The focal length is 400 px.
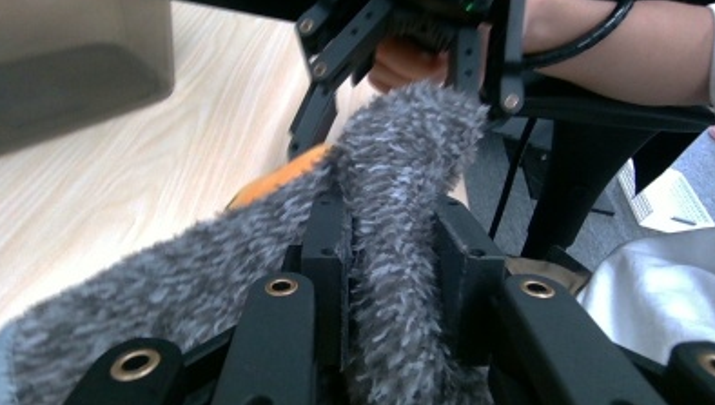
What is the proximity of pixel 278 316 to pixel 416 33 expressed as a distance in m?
0.165

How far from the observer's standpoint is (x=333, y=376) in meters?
0.082

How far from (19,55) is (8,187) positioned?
0.084 m

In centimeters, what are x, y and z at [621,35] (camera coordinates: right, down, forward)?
(21.2, -13.4, 31.6)

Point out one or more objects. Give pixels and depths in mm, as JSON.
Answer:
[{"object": "fuzzy grey cloth", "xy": [392, 162], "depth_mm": 102}]

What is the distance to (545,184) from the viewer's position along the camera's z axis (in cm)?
49.6

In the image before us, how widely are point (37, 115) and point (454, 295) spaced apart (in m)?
0.311

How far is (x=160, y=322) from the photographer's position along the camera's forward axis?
0.087 meters

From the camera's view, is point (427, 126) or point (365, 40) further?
point (365, 40)

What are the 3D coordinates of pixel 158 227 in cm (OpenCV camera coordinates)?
(-12.7, 1.6, 24.8)

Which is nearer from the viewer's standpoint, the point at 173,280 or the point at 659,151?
the point at 173,280

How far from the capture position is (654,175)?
1.142 meters

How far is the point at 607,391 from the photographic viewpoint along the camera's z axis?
5.0 centimetres

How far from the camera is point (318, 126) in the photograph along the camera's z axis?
172 millimetres

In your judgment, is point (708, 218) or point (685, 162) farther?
point (685, 162)

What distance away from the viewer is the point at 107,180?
267mm

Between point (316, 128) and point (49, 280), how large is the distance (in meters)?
0.175

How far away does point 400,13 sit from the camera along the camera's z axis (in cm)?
18.2
